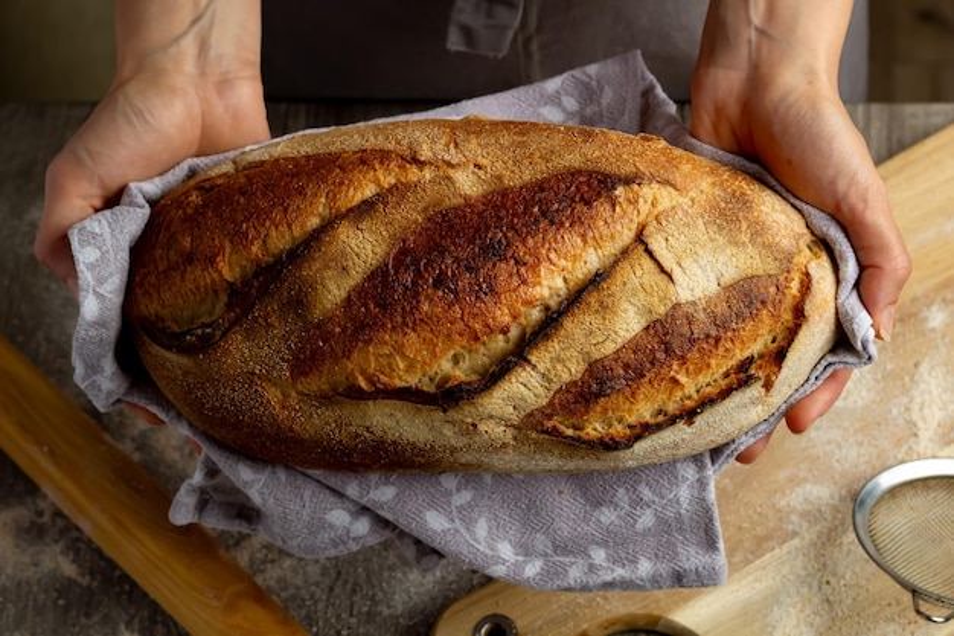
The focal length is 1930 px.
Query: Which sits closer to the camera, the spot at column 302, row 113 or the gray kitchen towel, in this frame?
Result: the gray kitchen towel
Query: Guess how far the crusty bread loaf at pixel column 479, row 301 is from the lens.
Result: 847 mm
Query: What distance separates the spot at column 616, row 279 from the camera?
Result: 849 mm
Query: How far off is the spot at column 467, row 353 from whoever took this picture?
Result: 856 mm
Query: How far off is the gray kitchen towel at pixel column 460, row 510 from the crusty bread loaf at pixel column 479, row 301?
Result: 120 mm
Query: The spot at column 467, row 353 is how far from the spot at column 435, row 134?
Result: 106 mm
